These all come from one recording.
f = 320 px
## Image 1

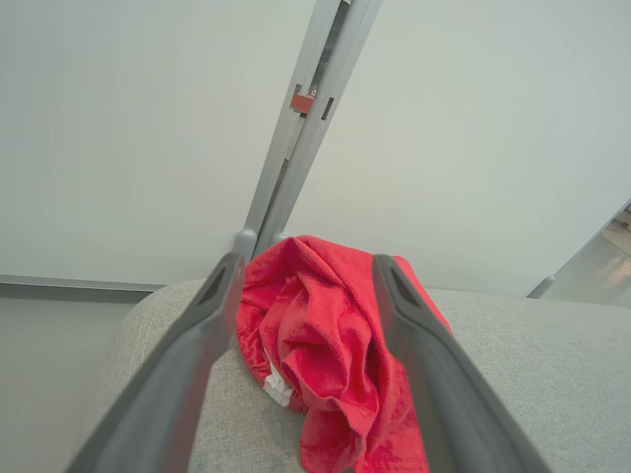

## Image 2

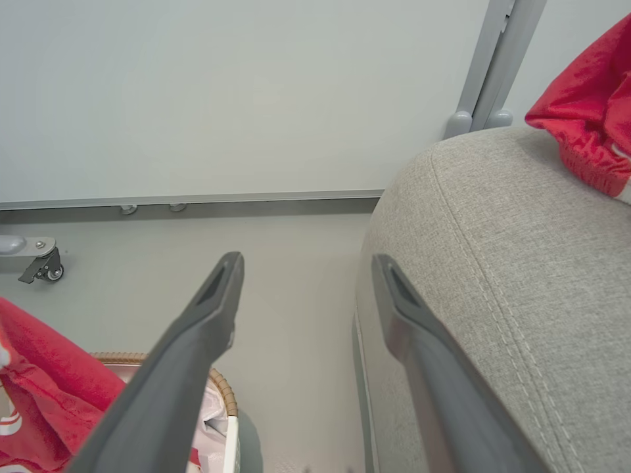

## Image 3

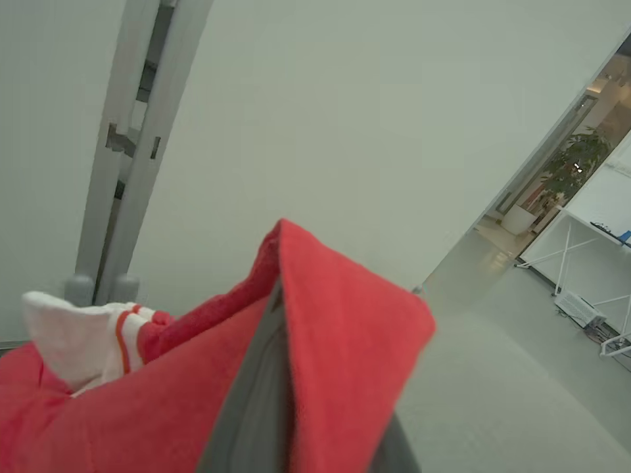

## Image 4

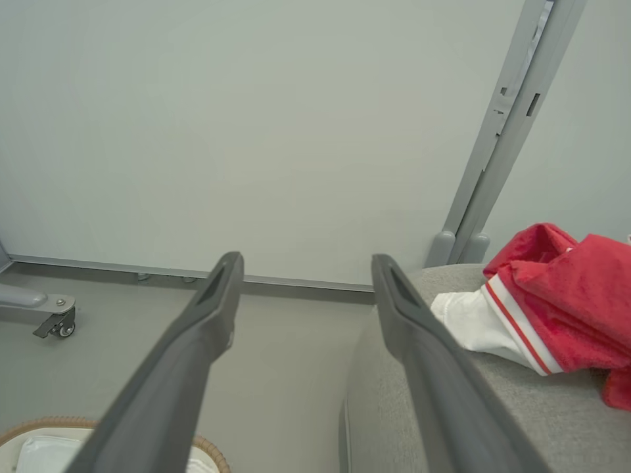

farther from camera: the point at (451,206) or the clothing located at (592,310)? The point at (451,206).
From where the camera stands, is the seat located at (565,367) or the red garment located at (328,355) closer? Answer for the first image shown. The red garment.
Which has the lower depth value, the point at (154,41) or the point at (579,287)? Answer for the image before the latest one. The point at (154,41).
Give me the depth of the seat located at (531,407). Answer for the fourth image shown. 23.9 centimetres.
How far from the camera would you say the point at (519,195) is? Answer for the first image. 78.7 centimetres.
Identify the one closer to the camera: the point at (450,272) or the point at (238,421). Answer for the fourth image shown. The point at (450,272).
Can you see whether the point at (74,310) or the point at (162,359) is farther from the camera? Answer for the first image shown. The point at (74,310).
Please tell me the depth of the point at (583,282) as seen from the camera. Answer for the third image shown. 281.4 centimetres.
